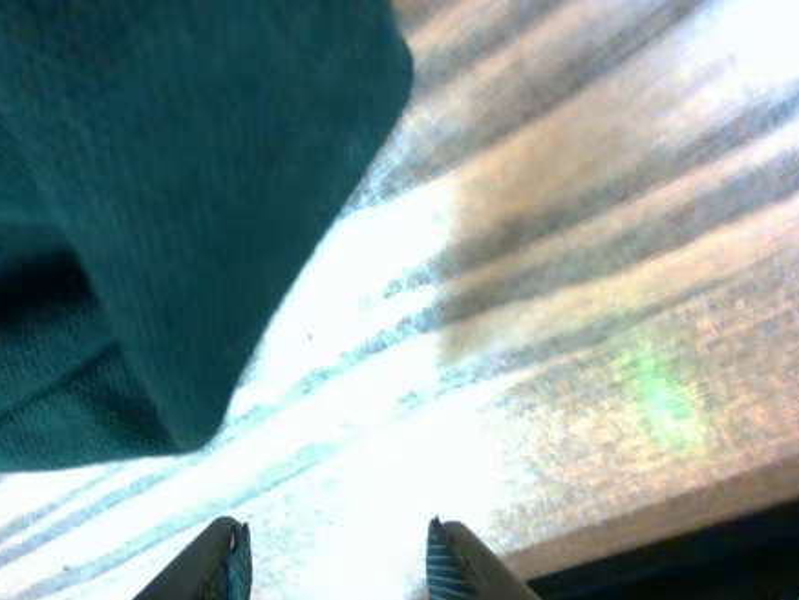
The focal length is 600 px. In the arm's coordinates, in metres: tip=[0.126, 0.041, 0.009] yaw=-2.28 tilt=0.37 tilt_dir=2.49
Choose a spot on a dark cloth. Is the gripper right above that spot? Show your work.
Dark cloth: pixel (61, 171)
Going straight down, the gripper lands at: (335, 420)
Offset right in the picture ≈ -0.032 m
Offset up in the picture ≈ 0.056 m
Picture right, in the arm's axes = (cos(yaw), sin(yaw)) = (cos(-2.28), sin(-2.28)) = (-0.651, -0.759)
Picture up, in the arm's axes = (-sin(yaw), cos(yaw)) = (0.759, -0.651)
Move = offset right × picture right + offset up × picture up = -0.032 × (-0.651, -0.759) + 0.056 × (0.759, -0.651) = (0.063, -0.012) m
New position = tip + move = (0.126, 0.041) + (0.063, -0.012) = (0.189, 0.029) m
Distance to move = √(0.063² + (-0.012)²) = 0.064 m
Lined up (within 0.02 m)? 0.064 ≥ 0.02, so no
